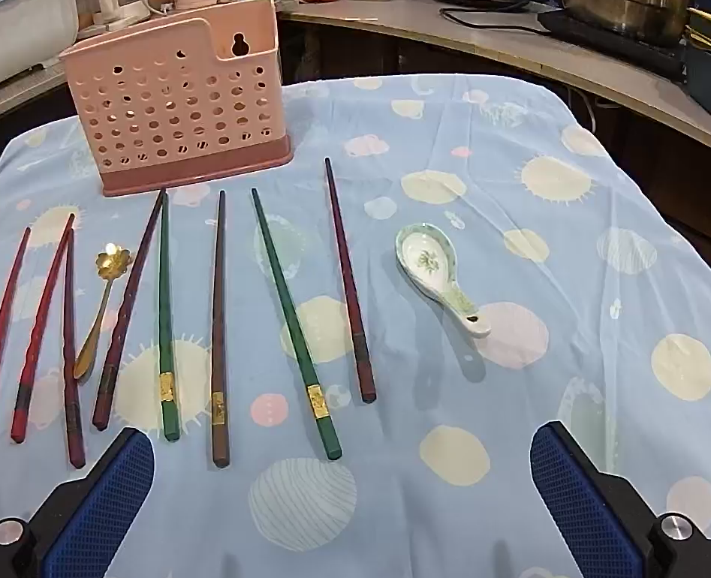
> Report the depth value at the surface at [628, 195]. Use a full sentence.
The distance from the camera to the surface at [628, 195] is 339 millimetres.
> which one is more distant the surface at [308, 441] or the surface at [173, 286]
Use a full sentence.
Between the surface at [308, 441] and the surface at [173, 286], the more distant from the lens is the surface at [173, 286].
> Straight-line distance, the surface at [246, 158] to the surface at [203, 488]? Use a full sentence.
The distance separating the surface at [246, 158] and the surface at [203, 488] is roughly 294 millimetres.
> Can you tell how far the surface at [246, 158] is from the camera? Tell me briefly.
The scene depth at the surface at [246, 158] is 399 millimetres.
> In this picture, how far from the camera is the surface at [535, 260]? Use a full sentence.
From the lens, the surface at [535, 260] is about 295 millimetres away.
> Quick one: depth of the surface at [123, 53]? Use a full sentence.
The estimated depth of the surface at [123, 53] from the camera is 307 millimetres.
